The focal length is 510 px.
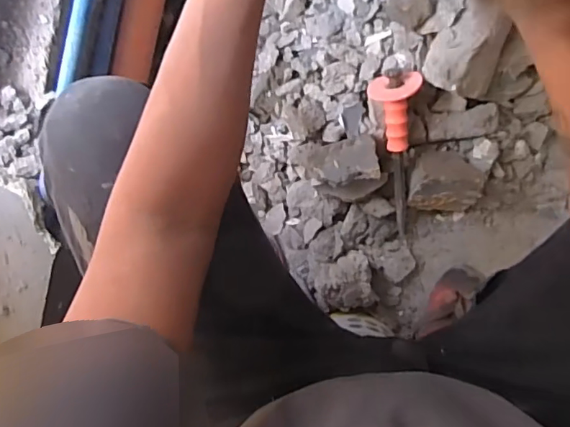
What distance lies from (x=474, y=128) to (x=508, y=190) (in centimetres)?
11.9

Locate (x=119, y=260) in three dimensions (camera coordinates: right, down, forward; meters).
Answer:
(-0.096, 0.027, 0.297)

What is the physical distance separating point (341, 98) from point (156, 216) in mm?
485

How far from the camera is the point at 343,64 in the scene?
735mm

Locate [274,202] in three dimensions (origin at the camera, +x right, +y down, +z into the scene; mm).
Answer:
(-17, -18, 814)

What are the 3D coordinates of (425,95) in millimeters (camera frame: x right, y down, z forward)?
(205, -173, 744)

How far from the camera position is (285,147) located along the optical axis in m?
0.783

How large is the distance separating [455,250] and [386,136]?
0.757 feet

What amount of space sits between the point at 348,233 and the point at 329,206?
0.055m

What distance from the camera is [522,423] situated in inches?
12.94

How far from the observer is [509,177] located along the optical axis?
0.792 metres

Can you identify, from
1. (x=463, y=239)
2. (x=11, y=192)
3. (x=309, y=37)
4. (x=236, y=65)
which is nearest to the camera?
(x=236, y=65)

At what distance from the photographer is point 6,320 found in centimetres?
57.3

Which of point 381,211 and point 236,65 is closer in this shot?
point 236,65

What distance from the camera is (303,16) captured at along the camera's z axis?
0.729 m

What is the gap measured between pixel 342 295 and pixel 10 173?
18.58 inches

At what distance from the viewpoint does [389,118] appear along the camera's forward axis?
0.720 m

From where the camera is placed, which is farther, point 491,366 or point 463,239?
point 463,239

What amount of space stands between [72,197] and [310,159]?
1.303 ft

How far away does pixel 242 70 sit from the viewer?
0.371 m

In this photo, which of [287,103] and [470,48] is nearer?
[470,48]

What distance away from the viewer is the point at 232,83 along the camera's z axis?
1.199ft

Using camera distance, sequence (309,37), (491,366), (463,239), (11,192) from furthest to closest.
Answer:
(463,239)
(309,37)
(11,192)
(491,366)
